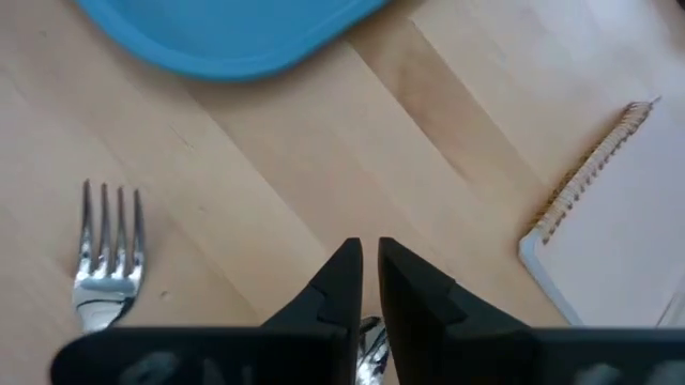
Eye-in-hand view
To center the gripper's aim on the fork seen at <107, 266>, which vertical direction in the camera picture? Answer in a sentence.
=> To point straight at the fork seen at <107, 266>, the robot's hand shifts in its camera picture down.
What distance along the pointing axis separates the jaws from the fork seen at <107, 266>? Round it. Answer in a sentence.
=> Depth-wise, along the approach, the fork seen at <107, 266> lies in front of the fingers by 4 centimeters.
Which way is the fork seen at <107, 266>, left or right of the gripper jaws? Answer in a sentence.
=> Horizontally, the fork seen at <107, 266> is offset from the gripper to the left.
